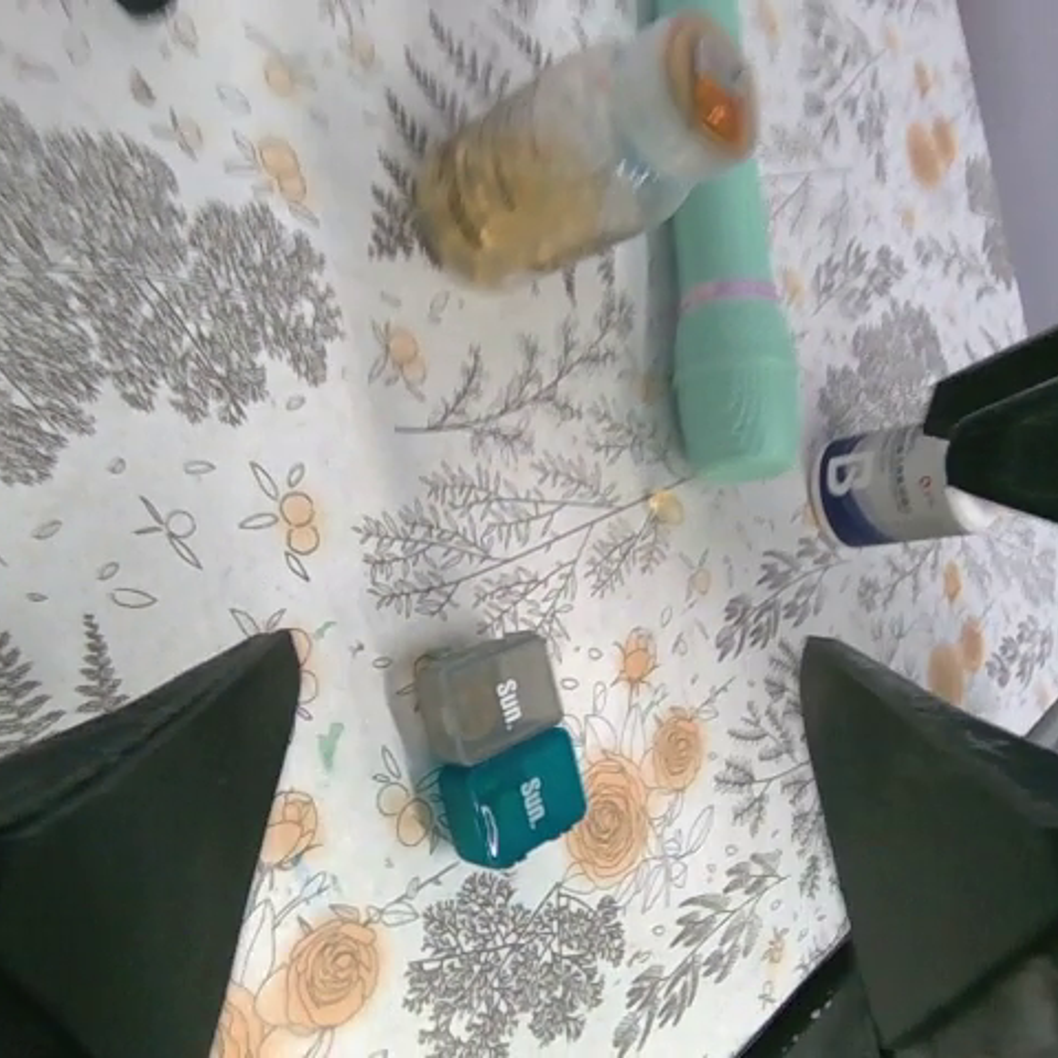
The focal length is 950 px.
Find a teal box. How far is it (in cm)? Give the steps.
Pixel: (510, 794)
Edges: (447, 825), (581, 780)
Apparent size = √((581 - 447)² + (825 - 780)²) = 141 px
Actual size ≈ 4.1 cm
Distance from the camera = focal length × actual size / apparent size = 950 × 4.1 / 141 = 27.6 cm
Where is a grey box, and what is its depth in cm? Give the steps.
Pixel: (486, 684)
Edges: (421, 715), (554, 684)
Apparent size = √((554 - 421)² + (715 - 684)²) = 137 px
Actual size ≈ 3.8 cm
Distance from the camera = focal length × actual size / apparent size = 950 × 3.8 / 137 = 26.4 cm
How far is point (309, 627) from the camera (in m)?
0.25
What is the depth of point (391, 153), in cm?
28.3
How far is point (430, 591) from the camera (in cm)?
27.4
